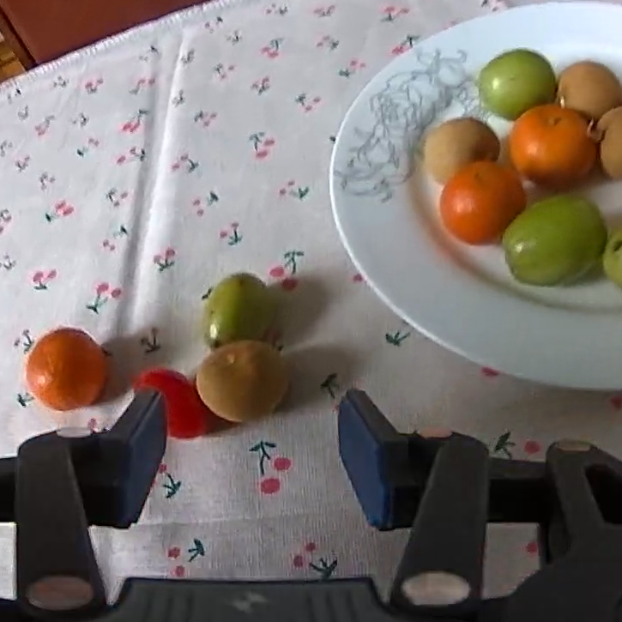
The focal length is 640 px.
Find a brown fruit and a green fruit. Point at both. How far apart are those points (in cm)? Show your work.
Brown fruit: at (241, 379), depth: about 19.7 cm
Green fruit: at (237, 311), depth: about 21.8 cm
Offset in the image plane: about 2.0 cm
Depth offset = 21.8 - 19.7 = 2.1 cm
Distance = sqrt(offset in the image plane^2 + depth offset^2) = sqrt(2.0^2 + 2.1^2) = 2.9 cm
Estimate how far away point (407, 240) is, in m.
0.220
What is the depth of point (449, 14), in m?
0.314
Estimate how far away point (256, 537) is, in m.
0.180
